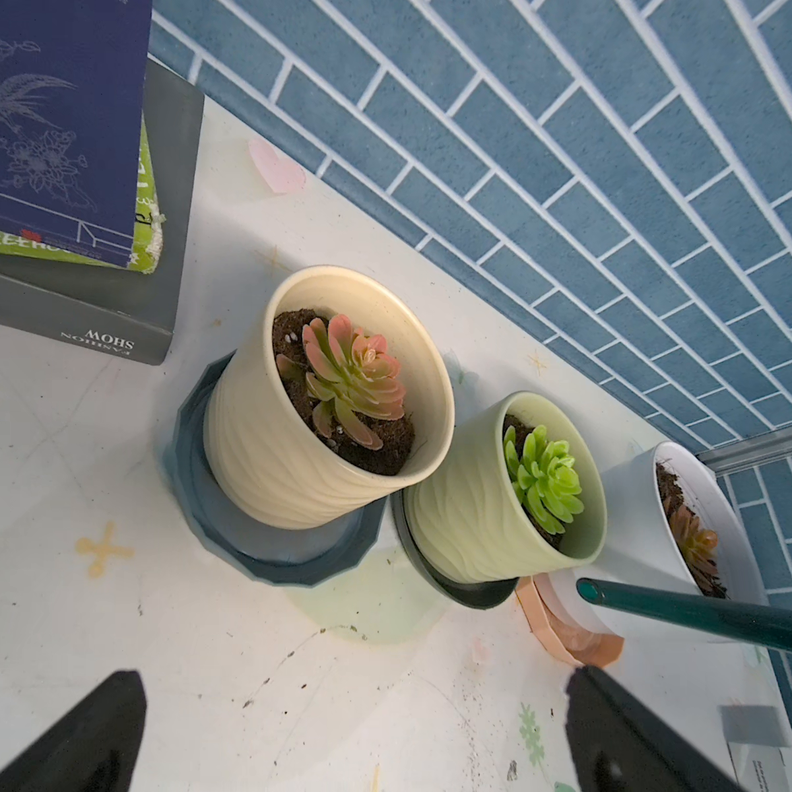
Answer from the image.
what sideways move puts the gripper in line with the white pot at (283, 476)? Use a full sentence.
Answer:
The lateral move that lines the hand up with the white pot at (283, 476) is 1.2 inches to the left.
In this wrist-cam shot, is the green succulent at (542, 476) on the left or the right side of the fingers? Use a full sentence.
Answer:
To center on the green succulent at (542, 476), the arm must translate right.
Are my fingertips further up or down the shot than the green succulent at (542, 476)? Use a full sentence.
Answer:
The fingertips are further down in the shot.
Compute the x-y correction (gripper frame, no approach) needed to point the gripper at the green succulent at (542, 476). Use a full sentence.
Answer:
Move the gripper 4.3 inches to the right and 2.2 inches down.
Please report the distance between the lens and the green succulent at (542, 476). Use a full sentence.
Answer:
From where the picture was taken, the green succulent at (542, 476) is about 10.2 inches away.
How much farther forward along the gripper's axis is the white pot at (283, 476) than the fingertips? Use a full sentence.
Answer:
The remaining forward travel before the fingers are even with the white pot at (283, 476) is 4.0 inches.
